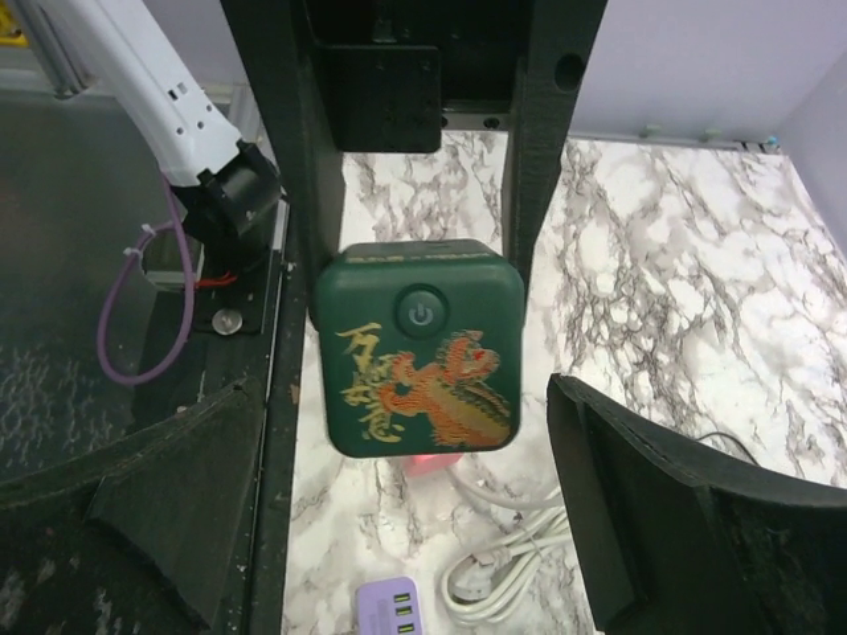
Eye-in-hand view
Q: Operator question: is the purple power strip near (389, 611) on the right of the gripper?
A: Nope.
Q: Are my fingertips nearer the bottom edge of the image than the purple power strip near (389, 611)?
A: Nope.
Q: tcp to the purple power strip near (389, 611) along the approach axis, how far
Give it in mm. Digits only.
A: 7
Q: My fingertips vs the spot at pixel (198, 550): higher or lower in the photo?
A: Higher.
